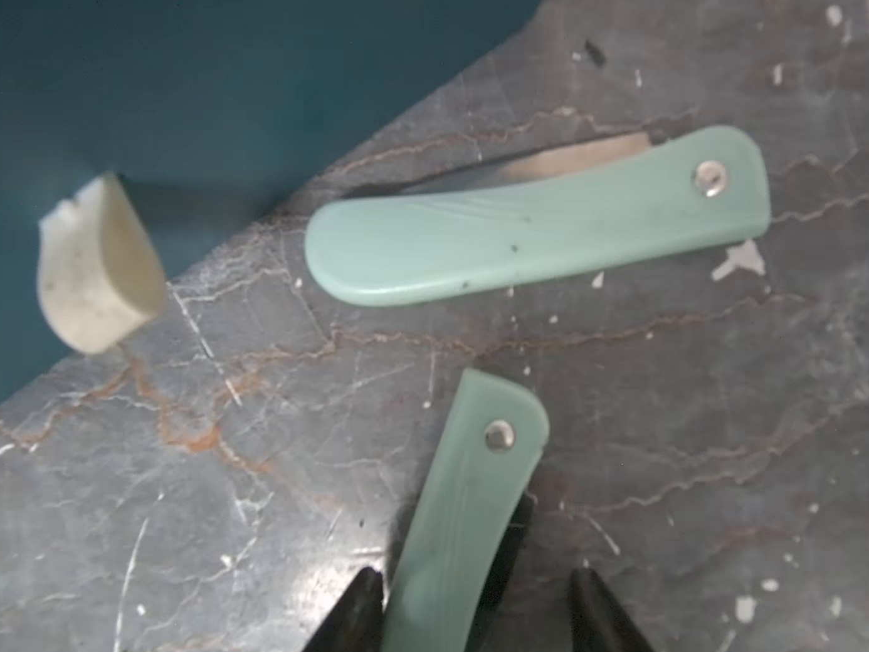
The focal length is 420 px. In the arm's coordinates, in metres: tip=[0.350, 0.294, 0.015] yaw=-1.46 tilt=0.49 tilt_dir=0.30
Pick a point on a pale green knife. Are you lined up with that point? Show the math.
Pale green knife: at (606, 202)
Going straight down, the gripper lands at: (484, 586)
Offset right in the picture ~ 0.025 m
Offset up in the picture ~ 0.078 m
Picture right, in the arm's axes = (cos(yaw), sin(yaw)) = (cos(-1.46), sin(-1.46)) = (0.111, -0.994)
Picture up, in the arm's axes = (-sin(yaw), cos(yaw)) = (0.994, 0.111)
Move = offset right * picture right + offset up * picture up = 0.025 * (0.111, -0.994) + 0.078 * (0.994, 0.111) = (0.080, -0.016) m
New position = tip + move = (0.350, 0.294) + (0.080, -0.016) = (0.430, 0.278) m
Length of the move = sqrt(0.080**2 + (-0.016)**2) = 0.082 m
Lined up (within 0.02 m)? 0.082 >= 0.02, so no
